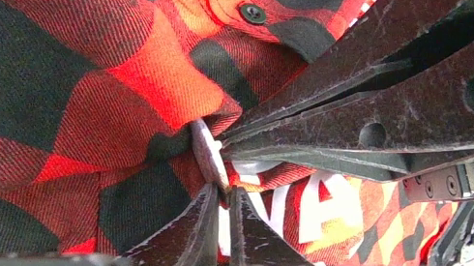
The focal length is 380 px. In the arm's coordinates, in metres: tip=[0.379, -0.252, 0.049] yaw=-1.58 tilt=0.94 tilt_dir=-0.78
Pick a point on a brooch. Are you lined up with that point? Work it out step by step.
Brooch: at (208, 151)
Spot straight below the gripper: (196, 180)
Gap right in the picture ~ -0.006 m (measured parallel to the ground, though from here the point appears right of the landing spot)
Gap up in the picture ~ 0.018 m
Picture right, in the arm's axes = (cos(yaw), sin(yaw)) = (cos(-1.58), sin(-1.58)) = (-0.009, -1.000)
Picture up, in the arm's axes = (-sin(yaw), cos(yaw)) = (1.000, -0.009)
Move = gap right * picture right + gap up * picture up = -0.006 * (-0.009, -1.000) + 0.018 * (1.000, -0.009) = (0.018, 0.006) m
Goal = tip + move = (0.379, -0.252) + (0.018, 0.006) = (0.397, -0.246) m
Length of the move = sqrt(0.018**2 + 0.006**2) = 0.019 m
Lined up (within 0.02 m)? 0.019 < 0.02, so yes
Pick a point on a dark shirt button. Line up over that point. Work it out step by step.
Dark shirt button: at (251, 13)
Spot straight below the gripper: (196, 180)
Gap right in the picture ~ 0.031 m
Gap up in the picture ~ 0.070 m
Picture right, in the arm's axes = (cos(yaw), sin(yaw)) = (cos(-1.58), sin(-1.58)) = (-0.009, -1.000)
Picture up, in the arm's axes = (-sin(yaw), cos(yaw)) = (1.000, -0.009)
Move = gap right * picture right + gap up * picture up = 0.031 * (-0.009, -1.000) + 0.070 * (1.000, -0.009) = (0.070, -0.032) m
Goal = tip + move = (0.379, -0.252) + (0.070, -0.032) = (0.449, -0.284) m
Length of the move = sqrt(0.070**2 + (-0.032)**2) = 0.077 m
Already lined up (within 0.02 m)? 0.077 >= 0.02, so no
